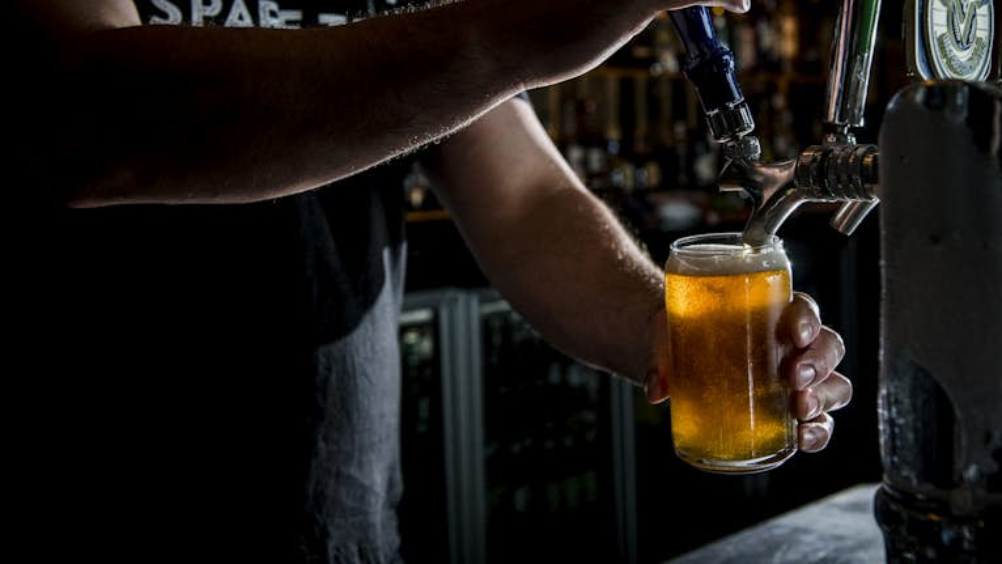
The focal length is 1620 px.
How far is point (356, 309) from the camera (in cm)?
129.3
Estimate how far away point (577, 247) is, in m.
1.244
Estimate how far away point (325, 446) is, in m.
1.247
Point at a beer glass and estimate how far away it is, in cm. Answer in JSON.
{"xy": [729, 353], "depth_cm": 86.4}
